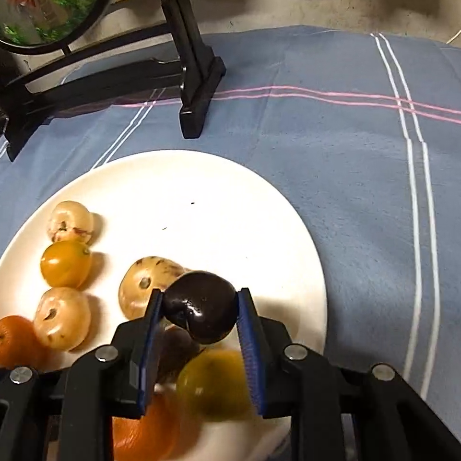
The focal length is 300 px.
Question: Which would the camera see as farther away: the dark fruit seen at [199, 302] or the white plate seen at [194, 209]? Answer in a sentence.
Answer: Of the dark fruit seen at [199, 302] and the white plate seen at [194, 209], the more remote from the camera is the white plate.

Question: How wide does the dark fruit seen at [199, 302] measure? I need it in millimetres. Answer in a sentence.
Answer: For the dark fruit seen at [199, 302], the width is 30 mm.

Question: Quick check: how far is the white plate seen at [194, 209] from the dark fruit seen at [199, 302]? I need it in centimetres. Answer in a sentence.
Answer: distance from the white plate seen at [194, 209] to the dark fruit seen at [199, 302] is roughly 12.3 cm

